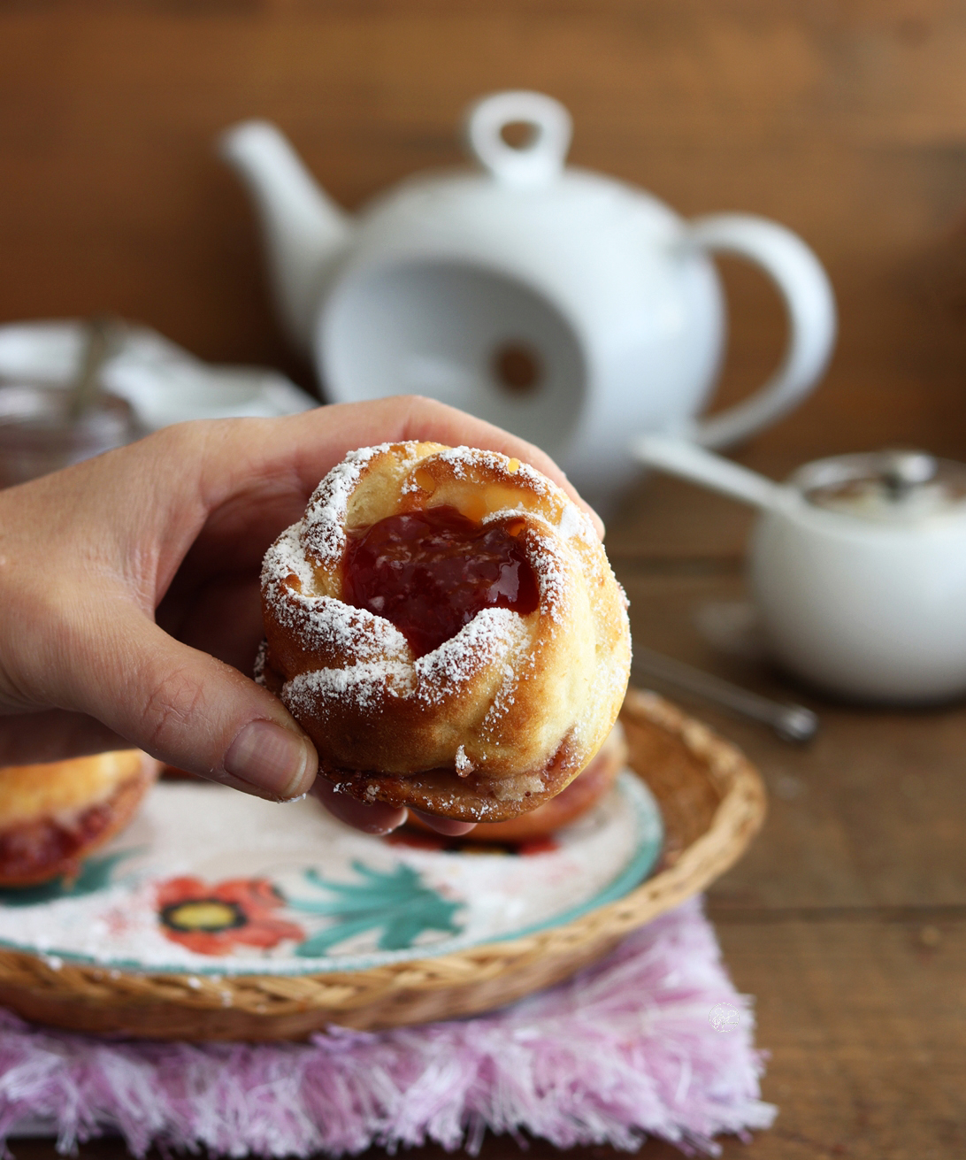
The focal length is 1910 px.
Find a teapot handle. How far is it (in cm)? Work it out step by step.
Pixel: (801, 311)
Edges: (772, 223), (772, 420)
Size in pixels = 420 - 223 = 197 px
Physical size ~ 7.0 cm
Distance from the camera = focal length * physical size / size in pixels = 1910 * 7.0 / 197 = 67.9 cm
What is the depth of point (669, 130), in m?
0.776
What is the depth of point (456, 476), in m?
0.393
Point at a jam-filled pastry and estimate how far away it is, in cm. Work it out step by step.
Pixel: (444, 630)
Edges: (333, 470), (559, 790)
Size in pixels = sqrt((559 - 333)**2 + (790 - 470)**2) = 392 px
Physical size ~ 7.9 cm
Distance from the camera = focal length * physical size / size in pixels = 1910 * 7.9 / 392 = 38.5 cm
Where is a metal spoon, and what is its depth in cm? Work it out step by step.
Pixel: (728, 696)
Edges: (636, 656), (816, 731)
Size in pixels = sqrt((816 - 636)**2 + (731 - 656)**2) = 195 px
Physical size ~ 6.1 cm
Distance from the camera = focal length * physical size / size in pixels = 1910 * 6.1 / 195 = 59.7 cm
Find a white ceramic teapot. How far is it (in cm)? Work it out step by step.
Pixel: (528, 291)
Edges: (264, 226), (824, 361)
Size in pixels = sqrt((824 - 264)**2 + (361 - 226)**2) = 576 px
Physical size ~ 21.0 cm
Distance from the camera = focal length * physical size / size in pixels = 1910 * 21.0 / 576 = 69.6 cm
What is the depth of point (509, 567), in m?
0.382
